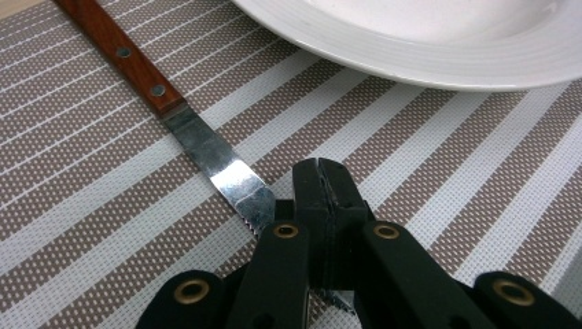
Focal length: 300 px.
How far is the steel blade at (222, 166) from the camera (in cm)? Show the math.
Actual span ≈ 1.4 cm
Opposite edges: (208, 178), (237, 155)
Span in pixels = sqrt((237 - 208)^2 + (178 - 155)^2) = 37 px
Depth = focal length * actual span / span in pixels = 300 * 1.4 / 37 = 11.4 cm
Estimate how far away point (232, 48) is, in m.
0.144
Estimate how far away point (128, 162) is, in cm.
11.7
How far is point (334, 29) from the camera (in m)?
0.110
